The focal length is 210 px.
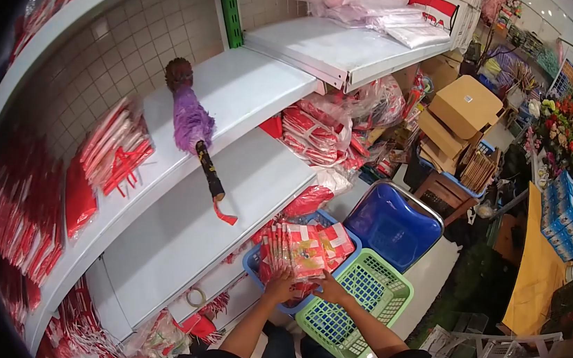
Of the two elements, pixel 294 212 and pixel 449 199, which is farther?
pixel 449 199

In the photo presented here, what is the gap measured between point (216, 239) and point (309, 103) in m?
0.60

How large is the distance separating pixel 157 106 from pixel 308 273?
70.0cm

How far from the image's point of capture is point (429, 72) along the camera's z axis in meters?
1.05

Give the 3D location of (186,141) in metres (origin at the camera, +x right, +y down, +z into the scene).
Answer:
(-0.156, -0.057, 0.303)

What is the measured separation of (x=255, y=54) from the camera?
519mm

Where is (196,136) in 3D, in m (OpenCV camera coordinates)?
(-0.140, -0.065, 0.308)

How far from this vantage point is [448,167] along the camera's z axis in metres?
0.77

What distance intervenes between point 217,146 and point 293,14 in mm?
629

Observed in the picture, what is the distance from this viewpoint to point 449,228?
1.42 meters

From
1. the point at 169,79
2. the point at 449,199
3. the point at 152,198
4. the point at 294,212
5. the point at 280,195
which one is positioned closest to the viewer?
the point at 152,198

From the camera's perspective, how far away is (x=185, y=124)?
0.30 m

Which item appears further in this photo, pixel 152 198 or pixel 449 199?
pixel 449 199

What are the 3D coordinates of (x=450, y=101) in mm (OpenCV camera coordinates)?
(674, -323, 650)

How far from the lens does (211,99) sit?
414 mm

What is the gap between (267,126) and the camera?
82.0 cm

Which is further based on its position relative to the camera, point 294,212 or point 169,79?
point 294,212

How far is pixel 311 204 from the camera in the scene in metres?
0.78

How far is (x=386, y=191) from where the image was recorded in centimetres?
71.3

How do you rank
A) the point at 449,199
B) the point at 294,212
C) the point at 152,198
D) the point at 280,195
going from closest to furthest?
1. the point at 152,198
2. the point at 280,195
3. the point at 294,212
4. the point at 449,199

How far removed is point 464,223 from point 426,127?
3.997 ft

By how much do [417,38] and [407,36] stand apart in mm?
48

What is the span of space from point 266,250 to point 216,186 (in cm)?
56.8
